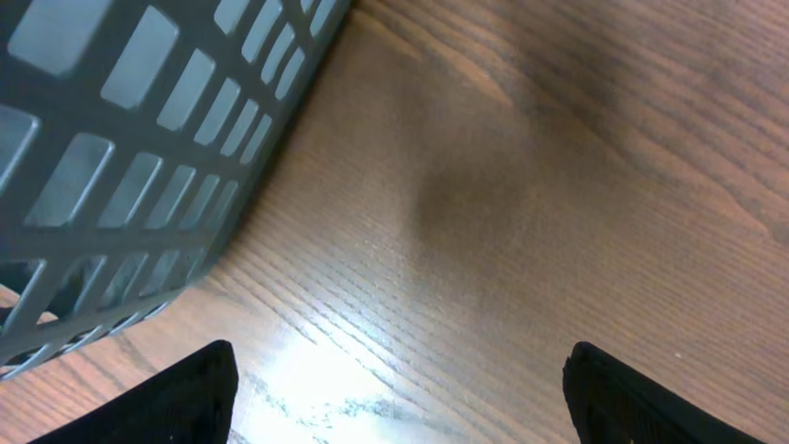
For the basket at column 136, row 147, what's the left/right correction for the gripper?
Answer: 7.6 centimetres left
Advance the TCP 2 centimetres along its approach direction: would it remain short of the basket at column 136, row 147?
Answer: yes
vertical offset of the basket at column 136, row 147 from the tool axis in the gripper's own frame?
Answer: 4.1 centimetres up
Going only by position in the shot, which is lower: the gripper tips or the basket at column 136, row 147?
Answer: the gripper tips
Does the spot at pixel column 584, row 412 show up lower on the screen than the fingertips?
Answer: yes
